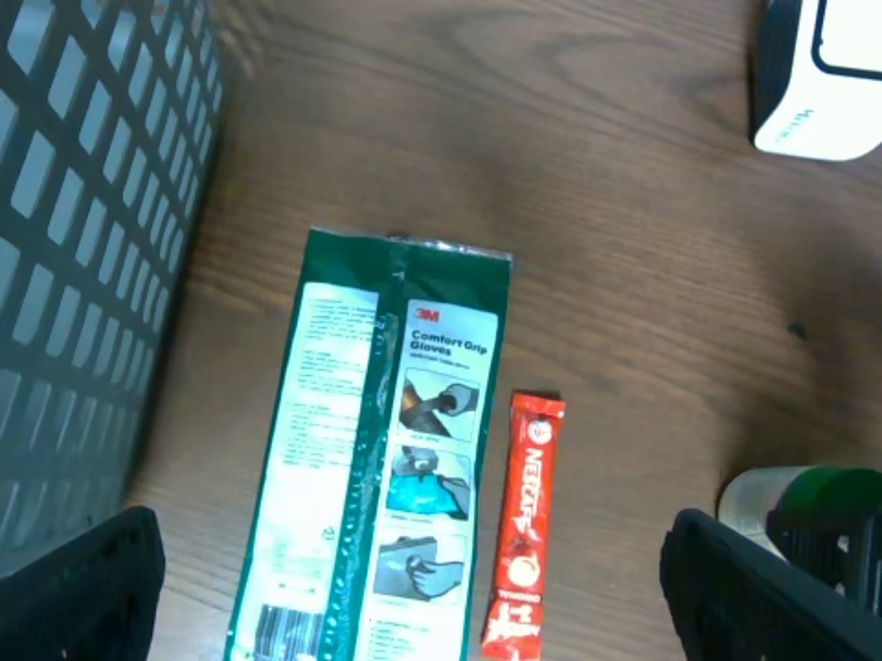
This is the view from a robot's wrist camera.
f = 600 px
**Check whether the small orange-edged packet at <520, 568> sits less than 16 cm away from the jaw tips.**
no

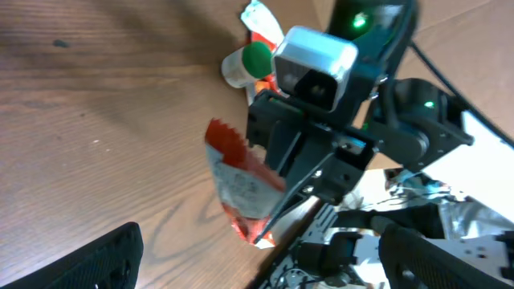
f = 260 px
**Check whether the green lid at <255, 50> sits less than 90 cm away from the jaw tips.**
yes

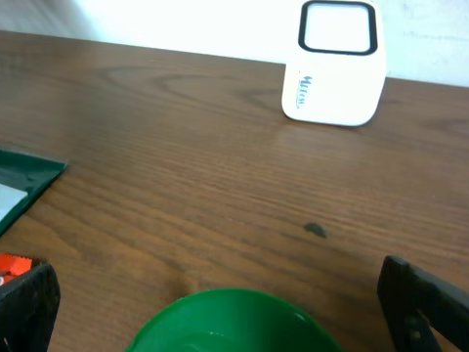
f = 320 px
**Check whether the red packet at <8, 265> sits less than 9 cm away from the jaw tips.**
no

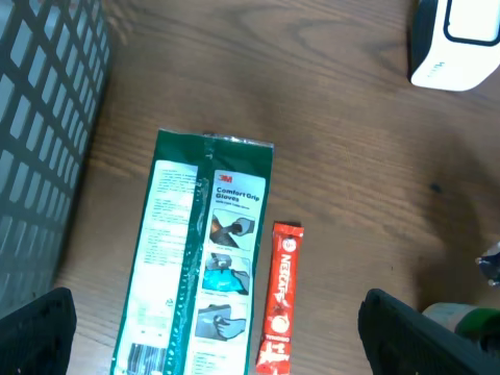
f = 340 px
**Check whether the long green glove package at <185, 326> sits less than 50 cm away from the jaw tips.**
yes

